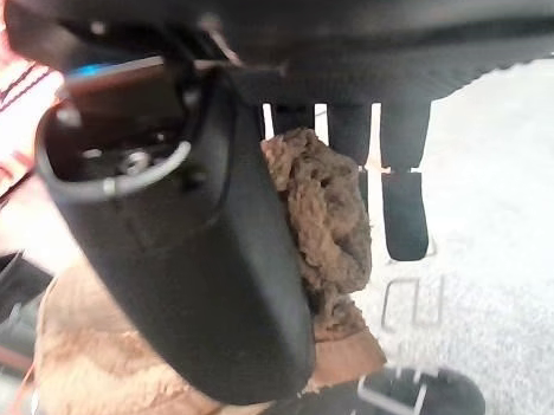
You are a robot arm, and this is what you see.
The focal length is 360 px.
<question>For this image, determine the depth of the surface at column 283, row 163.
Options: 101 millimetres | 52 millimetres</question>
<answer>101 millimetres</answer>
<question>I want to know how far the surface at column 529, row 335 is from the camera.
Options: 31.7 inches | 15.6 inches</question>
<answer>15.6 inches</answer>
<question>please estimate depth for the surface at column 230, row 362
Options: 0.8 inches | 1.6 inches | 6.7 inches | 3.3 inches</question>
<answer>3.3 inches</answer>
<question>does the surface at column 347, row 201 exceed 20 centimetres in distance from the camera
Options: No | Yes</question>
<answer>No</answer>
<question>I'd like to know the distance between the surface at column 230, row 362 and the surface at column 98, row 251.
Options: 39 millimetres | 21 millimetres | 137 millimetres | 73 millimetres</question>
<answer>39 millimetres</answer>
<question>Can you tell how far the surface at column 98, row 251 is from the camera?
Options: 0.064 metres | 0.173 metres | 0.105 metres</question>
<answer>0.064 metres</answer>
